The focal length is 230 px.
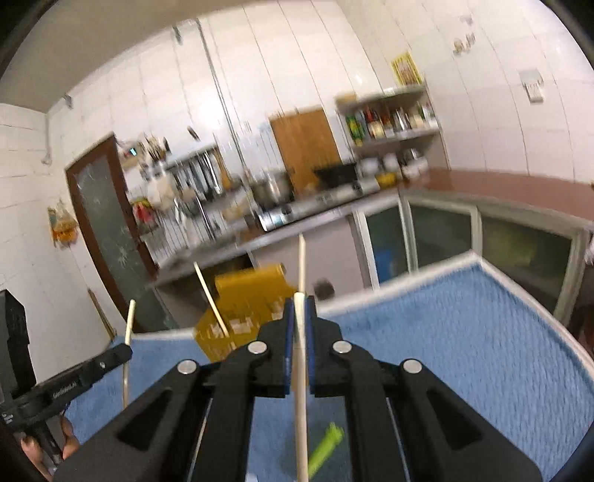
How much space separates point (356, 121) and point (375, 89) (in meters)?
0.48

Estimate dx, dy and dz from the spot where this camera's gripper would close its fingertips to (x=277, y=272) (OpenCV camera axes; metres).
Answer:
(-0.026, 0.002, 0.171)

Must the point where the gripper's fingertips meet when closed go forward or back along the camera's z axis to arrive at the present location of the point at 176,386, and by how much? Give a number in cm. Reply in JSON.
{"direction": "back", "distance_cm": 7.6}

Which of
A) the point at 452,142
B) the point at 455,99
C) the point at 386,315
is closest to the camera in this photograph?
the point at 386,315

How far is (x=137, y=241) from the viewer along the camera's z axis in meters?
1.48

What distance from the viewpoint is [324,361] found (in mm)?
72

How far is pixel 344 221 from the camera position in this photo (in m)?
1.23

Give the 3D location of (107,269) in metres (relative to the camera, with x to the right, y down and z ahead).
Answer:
(-1.656, 0.228, 1.474)

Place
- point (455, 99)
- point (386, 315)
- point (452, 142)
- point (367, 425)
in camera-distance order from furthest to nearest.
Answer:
point (452, 142), point (455, 99), point (386, 315), point (367, 425)

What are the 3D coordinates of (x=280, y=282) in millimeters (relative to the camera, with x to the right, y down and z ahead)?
(-22, 52, 302)

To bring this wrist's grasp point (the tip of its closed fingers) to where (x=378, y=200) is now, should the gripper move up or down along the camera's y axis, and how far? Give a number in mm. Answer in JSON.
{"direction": "up", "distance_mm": 271}

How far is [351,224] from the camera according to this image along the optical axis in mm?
1239

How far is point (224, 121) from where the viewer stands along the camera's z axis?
1.42 m

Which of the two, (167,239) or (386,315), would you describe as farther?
(167,239)

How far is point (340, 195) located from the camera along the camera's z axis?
1213 millimetres

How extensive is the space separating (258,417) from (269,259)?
94.5cm

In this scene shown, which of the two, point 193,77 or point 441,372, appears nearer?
point 441,372

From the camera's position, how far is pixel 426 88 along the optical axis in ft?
3.76

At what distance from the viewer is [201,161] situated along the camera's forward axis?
140.5cm

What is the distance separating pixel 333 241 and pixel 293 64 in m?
1.45

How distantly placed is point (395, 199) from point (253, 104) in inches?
47.31

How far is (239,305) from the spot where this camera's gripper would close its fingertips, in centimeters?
21.7

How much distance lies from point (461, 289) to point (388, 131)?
56.92 inches

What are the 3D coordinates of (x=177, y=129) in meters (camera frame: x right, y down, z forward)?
(-0.875, -0.837, 1.360)

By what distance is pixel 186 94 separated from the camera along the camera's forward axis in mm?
1300

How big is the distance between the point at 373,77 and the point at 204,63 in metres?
1.44
